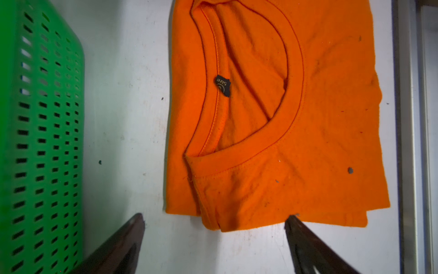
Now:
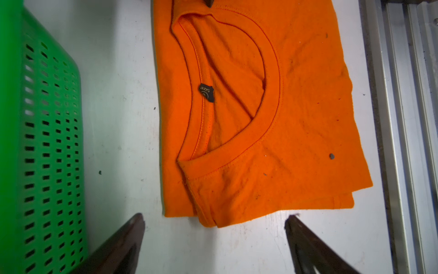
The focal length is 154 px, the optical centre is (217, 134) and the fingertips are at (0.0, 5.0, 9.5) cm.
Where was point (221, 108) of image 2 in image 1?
[237, 105]
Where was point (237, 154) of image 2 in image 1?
[249, 156]
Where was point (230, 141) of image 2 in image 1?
[243, 141]
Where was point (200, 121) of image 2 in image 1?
[212, 115]
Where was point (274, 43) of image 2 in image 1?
[301, 41]
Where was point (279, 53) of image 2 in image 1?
[306, 52]
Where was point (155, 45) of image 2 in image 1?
[171, 25]
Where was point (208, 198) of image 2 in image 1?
[214, 199]
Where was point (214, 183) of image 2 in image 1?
[222, 184]
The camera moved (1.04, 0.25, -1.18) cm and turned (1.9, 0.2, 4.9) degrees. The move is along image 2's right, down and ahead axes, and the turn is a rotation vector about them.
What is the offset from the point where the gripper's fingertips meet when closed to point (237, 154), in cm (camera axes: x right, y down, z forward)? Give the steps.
Match in image 1: (249, 156)
Lens distortion: small
With the camera's turn undone = (249, 156) rotated by (-1.9, -0.2, -4.9) degrees = (251, 158)
Disparity in x = 251 - 237 = 14 px
Pixels from centre = 251 - 217 = 34 px
Depth = (focal length · move right - pixels from centre · move ahead) / disparity = (154 · 1.04 - 34 · (-1.18)) / 14 = (160.16 - (-40.12)) / 14 = 200.28 / 14 = 14.3 cm
Right of the camera = (x - centre x) · depth / focal length = (237 - 217) · 14.3 / 154 = 1.9 cm
Down from the camera = (y - centre y) · depth / focal length = (154 - 134) · 14.3 / 154 = 1.9 cm
From the fingertips = (right, down, depth) - fingertips = (1.9, 1.9, 14.3) - (0.0, 5.0, 9.5) = (1.9, -3.1, 4.8) cm
Is that point where the fingertips would close? no
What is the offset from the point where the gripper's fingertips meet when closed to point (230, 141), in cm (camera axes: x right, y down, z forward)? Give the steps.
Match in image 1: (243, 141)
Lens distortion: small
With the camera's turn undone = (243, 141) rotated by (-1.9, -0.2, -4.9) degrees = (243, 144)
Disparity in x = 243 - 230 = 13 px
Pixels from centre = 243 - 217 = 26 px
Depth = (focal length · move right - pixels from centre · move ahead) / disparity = (154 · 1.04 - 26 · (-1.18)) / 13 = (160.16 - (-30.68)) / 13 = 190.84 / 13 = 14.7 cm
Right of the camera = (x - centre x) · depth / focal length = (230 - 217) · 14.7 / 154 = 1.2 cm
Down from the camera = (y - centre y) · depth / focal length = (141 - 134) · 14.7 / 154 = 0.7 cm
From the fingertips = (right, down, depth) - fingertips = (1.2, 0.7, 14.7) - (0.0, 5.0, 9.5) = (1.2, -4.3, 5.2) cm
Is that point where the fingertips would close? no
